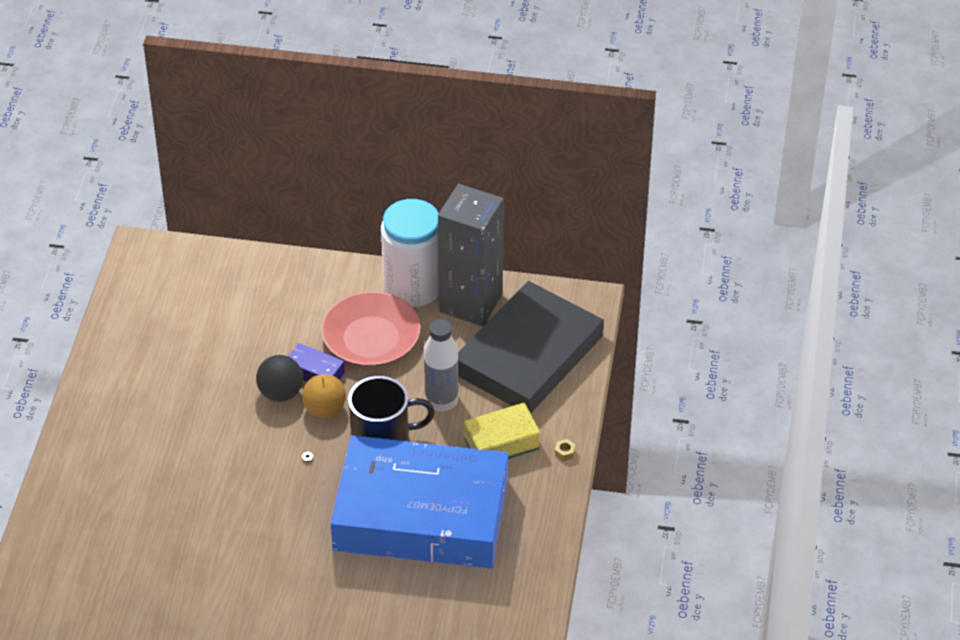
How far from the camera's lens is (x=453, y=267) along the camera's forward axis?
3.48 meters

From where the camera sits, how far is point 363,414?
11.176 ft

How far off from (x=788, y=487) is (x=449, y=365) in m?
0.53

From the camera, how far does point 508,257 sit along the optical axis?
396.9 cm

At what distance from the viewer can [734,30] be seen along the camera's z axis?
5.22 meters

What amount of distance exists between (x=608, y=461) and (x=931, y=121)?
1205 mm

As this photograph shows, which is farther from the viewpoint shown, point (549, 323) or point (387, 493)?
point (549, 323)

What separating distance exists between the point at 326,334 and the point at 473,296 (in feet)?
0.72

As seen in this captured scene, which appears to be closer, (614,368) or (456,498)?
(456,498)

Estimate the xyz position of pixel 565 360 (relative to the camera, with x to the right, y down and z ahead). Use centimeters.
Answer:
(12.1, 5.7, 345.5)

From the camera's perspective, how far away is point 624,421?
4.22 metres

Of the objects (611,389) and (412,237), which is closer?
(412,237)

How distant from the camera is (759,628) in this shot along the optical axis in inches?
164.15

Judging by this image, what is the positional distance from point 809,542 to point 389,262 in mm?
943

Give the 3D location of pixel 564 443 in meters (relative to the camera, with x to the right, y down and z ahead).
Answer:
(0.117, 0.171, 3.383)

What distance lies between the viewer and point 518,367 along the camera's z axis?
3.44 metres

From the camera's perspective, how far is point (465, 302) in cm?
352.4
